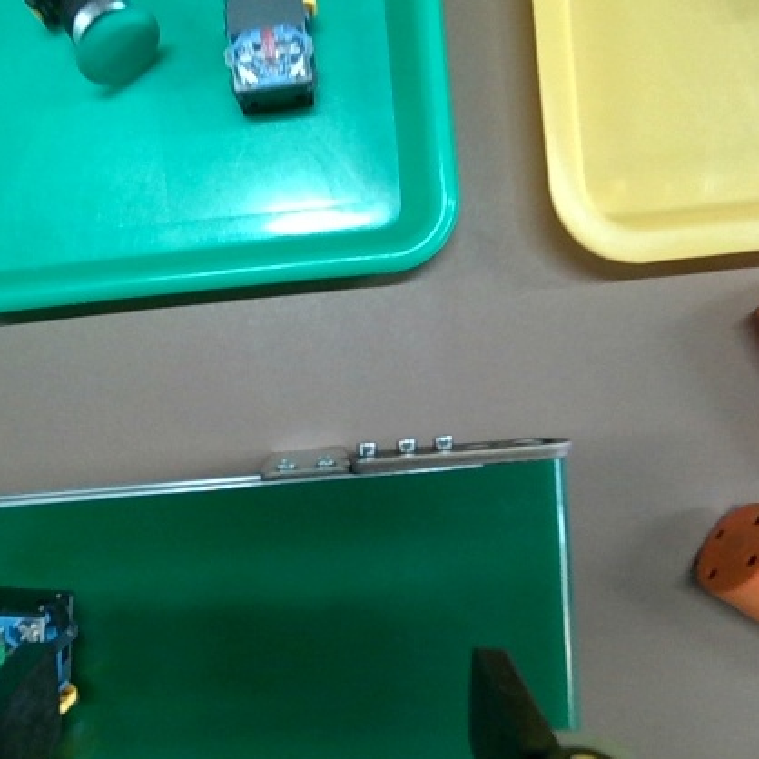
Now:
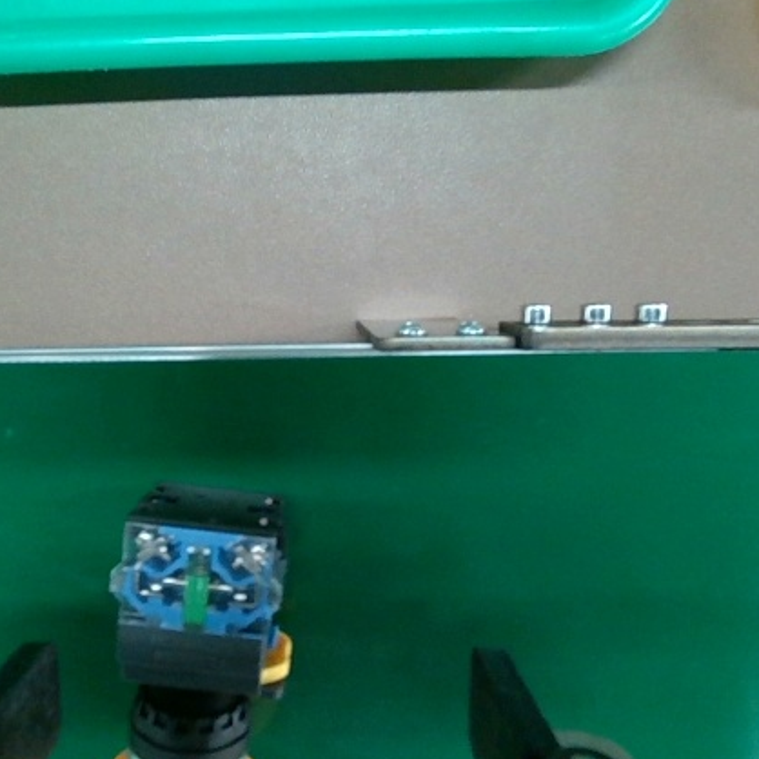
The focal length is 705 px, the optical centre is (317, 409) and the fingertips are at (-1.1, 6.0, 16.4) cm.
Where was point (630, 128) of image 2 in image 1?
[449, 308]
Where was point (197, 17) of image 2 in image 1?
[145, 261]
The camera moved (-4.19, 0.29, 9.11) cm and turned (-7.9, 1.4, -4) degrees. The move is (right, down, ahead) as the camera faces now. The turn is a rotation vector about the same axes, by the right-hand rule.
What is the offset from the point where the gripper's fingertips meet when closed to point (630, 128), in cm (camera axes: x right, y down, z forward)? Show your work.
Same point in image 1: (449, 308)
Lens distortion: small
Corrected for the turn = (449, 308) rotated by (7.9, -1.4, 4) degrees = (445, 216)
Parallax in x = 445 − 630 = -185 px
Pixels from centre = 445 − 317 = 128 px
Depth = (focal length × move right − pixels from centre × move ahead) / parallax = (705 × (-4.19) − 128 × 9.11) / (-185) = (-2953.95 − 1166.08) / (-185) = -4120.03 / (-185) = 22.3 cm
Right of the camera = (x − centre x) × depth / focal length = (630 − 317) × 22.3 / 705 = 9.9 cm
Down from the camera = (y − centre y) × depth / focal length = (128 − 409) × 22.3 / 705 = -8.9 cm
Offset = (right, down, depth) − fingertips = (9.9, -8.9, 22.3) − (-1.1, 6.0, 16.4) = (11.0, -14.9, 5.9) cm
Between the fingers? no
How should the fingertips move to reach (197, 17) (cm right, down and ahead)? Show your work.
Same point in image 1: (145, 261)
Lens distortion: small
Corrected for the turn = (145, 261) rotated by (7.9, -1.4, 4) degrees = (134, 142)
Parallax in y = 142 − 17 = 125 px
Pixels from centre = 142 − 409 = -267 px
Depth = (focal length × move down − pixels from centre × move ahead) / parallax = (705 × 0.29 − (-267) × 9.11) / 125 = (204.45 − (-2432.37)) / 125 = 2636.82 / 125 = 21.1 cm
Right of the camera = (x − centre x) × depth / focal length = (197 − 317) × 21.1 / 705 = -3.6 cm
Down from the camera = (y − centre y) × depth / focal length = (17 − 409) × 21.1 / 705 = -11.7 cm
Offset = (right, down, depth) − fingertips = (-3.6, -11.7, 21.1) − (-1.1, 6.0, 16.4) = (-2.5, -17.7, 4.7) cm
Between the fingers? no
